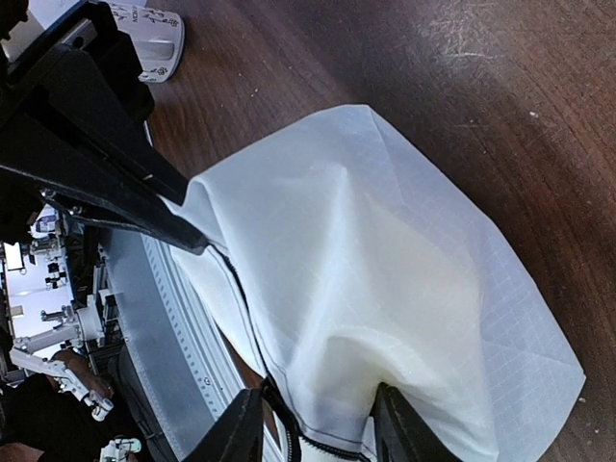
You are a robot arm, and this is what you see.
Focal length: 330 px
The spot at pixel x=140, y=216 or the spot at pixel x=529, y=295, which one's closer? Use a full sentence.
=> In the comparison between the spot at pixel x=529, y=295 and the spot at pixel x=140, y=216, the closer to the camera is the spot at pixel x=140, y=216.
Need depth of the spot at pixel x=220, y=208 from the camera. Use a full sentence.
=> The spot at pixel x=220, y=208 appears at a camera distance of 8.9 cm.
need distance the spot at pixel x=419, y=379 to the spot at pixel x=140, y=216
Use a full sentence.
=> The distance separating the spot at pixel x=419, y=379 and the spot at pixel x=140, y=216 is roughly 9.6 cm.
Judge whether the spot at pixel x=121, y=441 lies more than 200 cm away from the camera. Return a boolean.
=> False
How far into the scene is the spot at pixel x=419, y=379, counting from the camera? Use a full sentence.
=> The spot at pixel x=419, y=379 has a depth from the camera of 8.5 cm.
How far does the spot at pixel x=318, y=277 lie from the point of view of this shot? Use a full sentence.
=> As far as I can tell, the spot at pixel x=318, y=277 is 8.8 cm from the camera.
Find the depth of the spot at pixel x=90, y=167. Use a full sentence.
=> The camera sees the spot at pixel x=90, y=167 at a depth of 8.0 cm.
